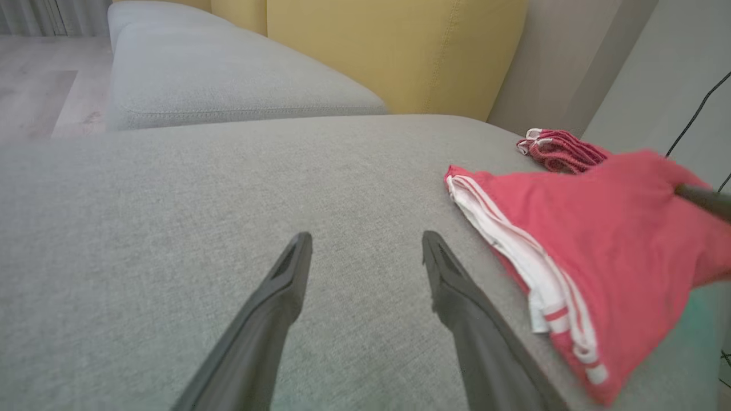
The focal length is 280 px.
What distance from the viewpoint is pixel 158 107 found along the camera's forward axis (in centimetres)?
42.8

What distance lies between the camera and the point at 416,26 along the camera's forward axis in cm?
63.7

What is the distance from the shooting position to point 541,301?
0.531 feet

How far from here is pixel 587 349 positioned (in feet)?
0.457

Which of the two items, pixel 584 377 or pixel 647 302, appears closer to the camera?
pixel 584 377

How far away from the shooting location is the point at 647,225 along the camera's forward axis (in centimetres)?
20.8

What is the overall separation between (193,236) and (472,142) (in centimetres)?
36.5

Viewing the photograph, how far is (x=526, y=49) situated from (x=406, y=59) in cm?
34.4

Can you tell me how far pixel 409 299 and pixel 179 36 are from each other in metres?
0.994

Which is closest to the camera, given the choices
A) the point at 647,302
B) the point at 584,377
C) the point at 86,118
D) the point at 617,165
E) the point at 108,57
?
the point at 584,377

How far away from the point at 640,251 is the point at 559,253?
0.064m

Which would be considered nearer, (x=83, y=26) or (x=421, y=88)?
(x=421, y=88)

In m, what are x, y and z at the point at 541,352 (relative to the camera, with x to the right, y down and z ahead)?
(0.096, 0.073, 0.149)

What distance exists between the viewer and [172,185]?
0.628ft

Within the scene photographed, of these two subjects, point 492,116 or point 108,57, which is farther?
point 108,57

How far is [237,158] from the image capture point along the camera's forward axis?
0.235 m

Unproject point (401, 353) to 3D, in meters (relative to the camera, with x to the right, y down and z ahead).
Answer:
(0.017, 0.064, 0.132)

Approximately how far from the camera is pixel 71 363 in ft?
0.325

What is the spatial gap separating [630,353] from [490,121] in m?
0.850

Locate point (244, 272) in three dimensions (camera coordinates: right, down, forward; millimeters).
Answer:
(-63, 29, 145)

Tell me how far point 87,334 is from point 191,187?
0.109 metres

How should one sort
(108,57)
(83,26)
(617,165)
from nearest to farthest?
1. (617,165)
2. (108,57)
3. (83,26)

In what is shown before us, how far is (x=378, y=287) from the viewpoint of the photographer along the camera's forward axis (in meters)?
0.156
